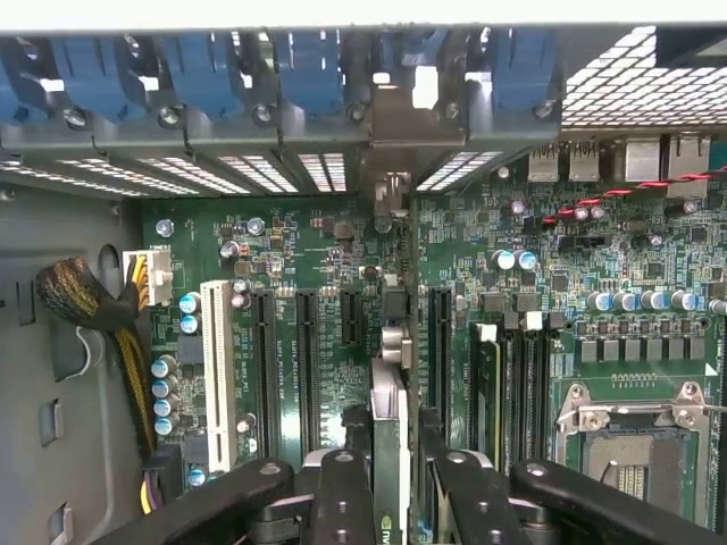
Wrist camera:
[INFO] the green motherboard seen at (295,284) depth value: 208 millimeters
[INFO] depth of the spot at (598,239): 198 millimeters
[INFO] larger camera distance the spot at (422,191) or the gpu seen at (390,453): The spot at (422,191)
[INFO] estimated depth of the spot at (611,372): 214 millimeters
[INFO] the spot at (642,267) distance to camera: 210 millimeters
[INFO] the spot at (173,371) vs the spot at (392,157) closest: The spot at (392,157)
